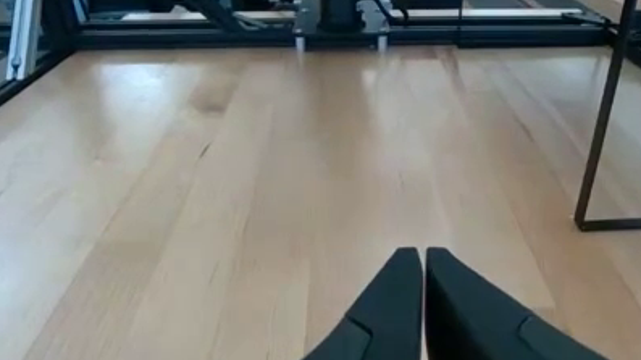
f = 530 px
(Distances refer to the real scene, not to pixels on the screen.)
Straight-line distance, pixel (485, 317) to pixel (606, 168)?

Roughly 38.7 cm in a straight line.

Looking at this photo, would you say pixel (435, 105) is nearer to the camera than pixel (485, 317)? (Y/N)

N.

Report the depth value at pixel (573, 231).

Pixel (573, 231) sits about 33.3 cm away.

